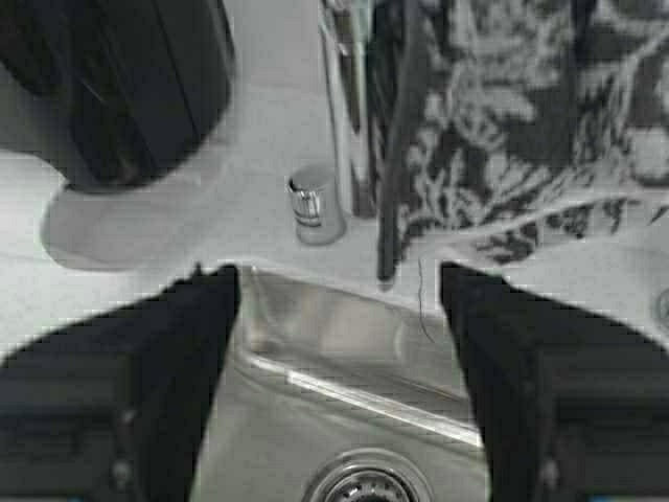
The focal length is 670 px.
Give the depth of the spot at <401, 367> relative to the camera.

42.6 centimeters

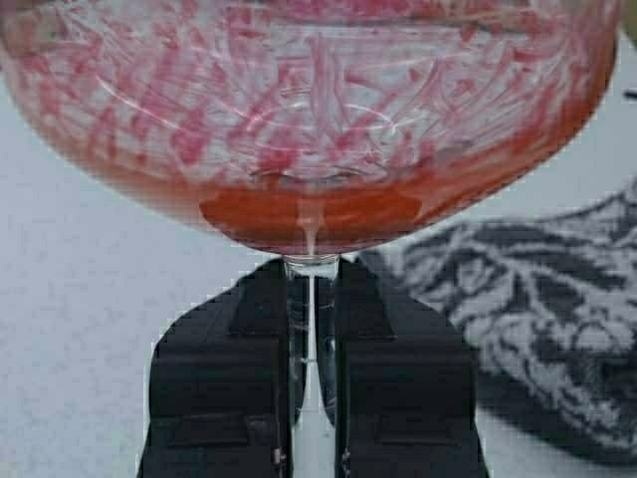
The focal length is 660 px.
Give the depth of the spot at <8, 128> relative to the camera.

45.0 centimeters

